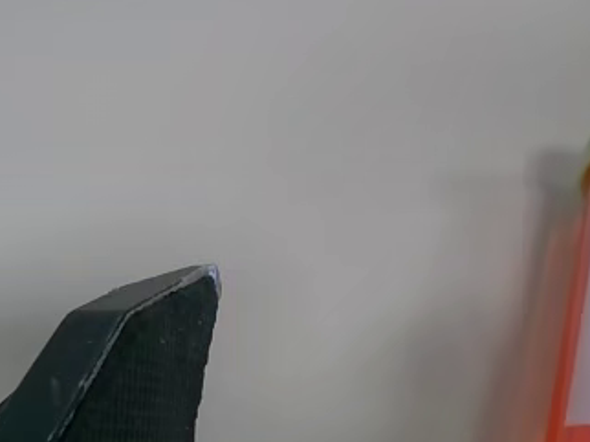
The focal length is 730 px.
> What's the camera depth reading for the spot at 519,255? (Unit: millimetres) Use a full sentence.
From the viewpoint of this photo, the spot at 519,255 is 178 millimetres away.
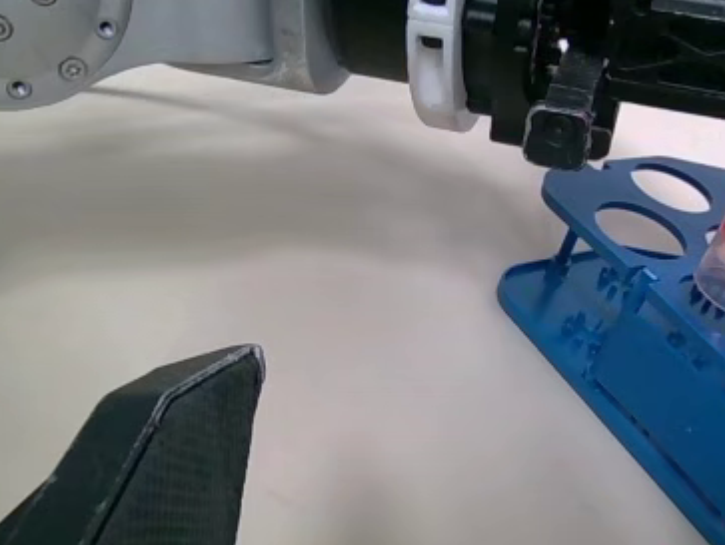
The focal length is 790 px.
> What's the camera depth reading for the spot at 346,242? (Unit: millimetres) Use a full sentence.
From the viewpoint of this photo, the spot at 346,242 is 255 millimetres away.
